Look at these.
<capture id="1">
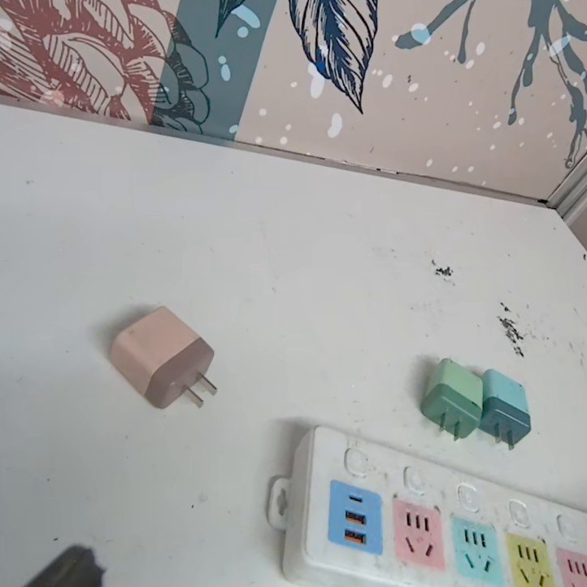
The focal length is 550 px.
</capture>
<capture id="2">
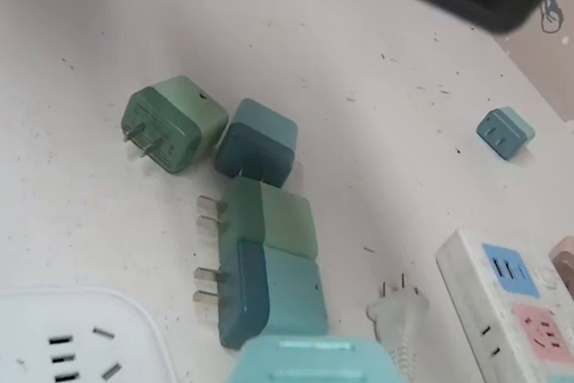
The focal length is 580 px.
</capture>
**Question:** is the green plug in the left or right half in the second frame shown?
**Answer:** left

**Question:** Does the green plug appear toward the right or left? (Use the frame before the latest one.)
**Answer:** right

